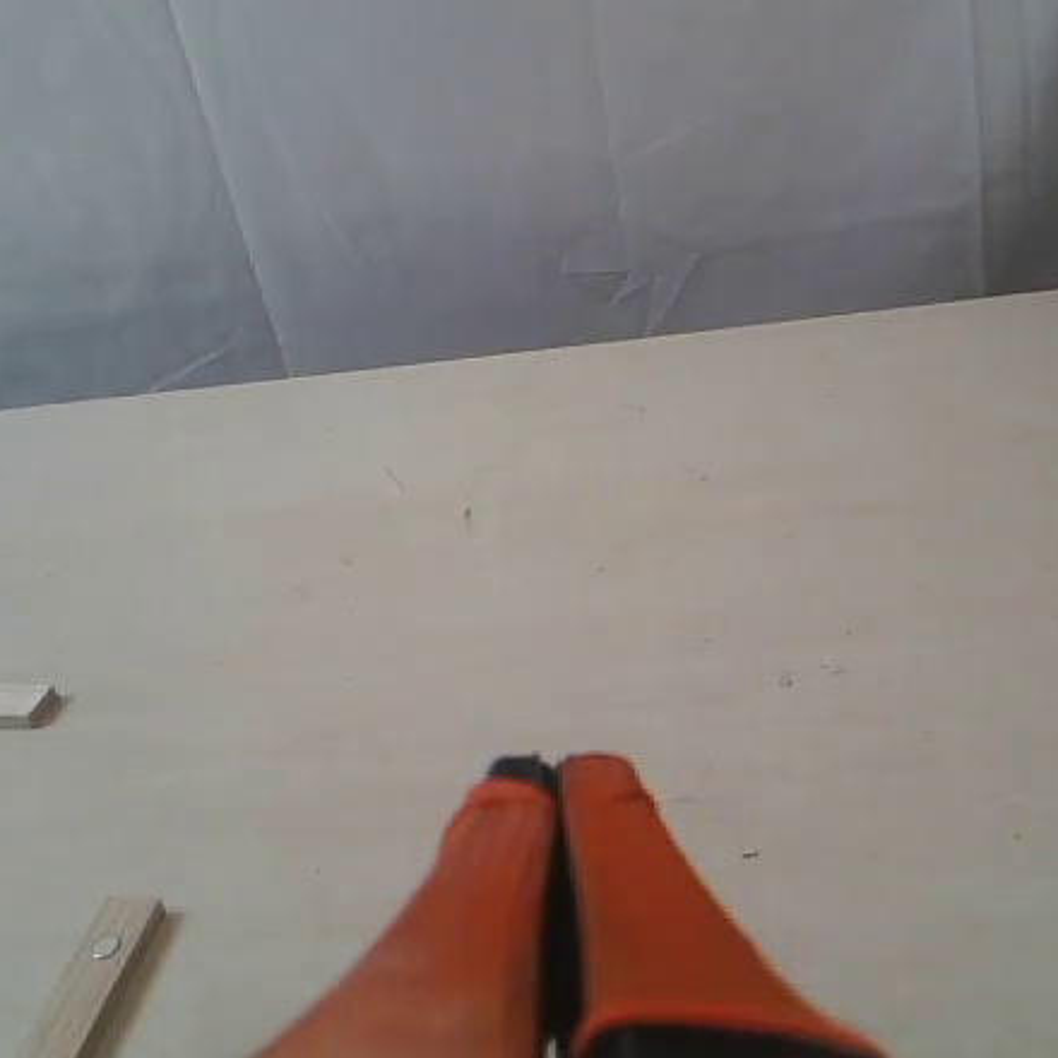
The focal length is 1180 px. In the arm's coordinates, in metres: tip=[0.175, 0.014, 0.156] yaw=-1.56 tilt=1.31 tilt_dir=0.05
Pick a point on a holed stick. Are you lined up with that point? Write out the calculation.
Holed stick: at (78, 1020)
Spot straight below the gripper: below the image
Error right in the image ≈ -0.172 m
Error up in the image ≈ 0.122 m
Image right, in the arm's axes = (cos(yaw), sin(yaw)) = (cos(-1.56), sin(-1.56)) = (0.011, -1.000)
Image up, in the arm's axes = (-sin(yaw), cos(yaw)) = (1.000, 0.011)
Move = error right * image right + error up * image up = -0.172 * (0.011, -1.000) + 0.122 * (1.000, 0.011) = (0.120, 0.173) m
Goal = tip + move = (0.175, 0.014) + (0.120, 0.173) = (0.295, 0.187) m
Distance to move = sqrt(0.120^2 + 0.173^2) = 0.211 m
Lined up (within 0.02 m)? 0.211 >= 0.02, so no
